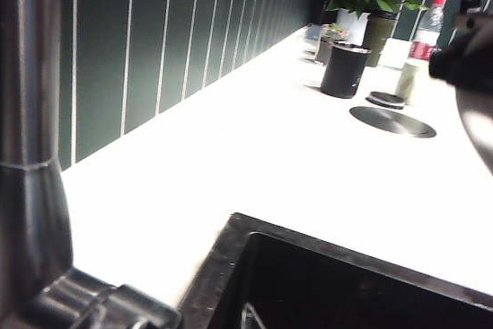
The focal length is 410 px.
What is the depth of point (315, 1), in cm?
165.0
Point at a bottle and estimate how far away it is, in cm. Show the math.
Pixel: (427, 31)
Endpoints: (418, 24), (439, 31)
Size in the image = √((439 - 418)² + (31 - 24)²) = 22 px
Actual size ≈ 6.2 cm
Depth = focal length × actual size / size in the image = 410 × 6.2 / 22 = 115.5 cm
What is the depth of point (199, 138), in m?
0.584
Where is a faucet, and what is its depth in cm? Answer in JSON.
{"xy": [48, 317], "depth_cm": 16.7}
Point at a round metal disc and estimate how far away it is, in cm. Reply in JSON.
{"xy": [386, 120], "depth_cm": 81.0}
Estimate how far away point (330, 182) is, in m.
0.522
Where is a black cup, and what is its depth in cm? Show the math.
Pixel: (347, 58)
Endpoints: (337, 96), (352, 45)
Size in the image = √((352 - 337)² + (96 - 45)²) = 53 px
Actual size ≈ 10.9 cm
Depth = focal length × actual size / size in the image = 410 × 10.9 / 53 = 84.3 cm
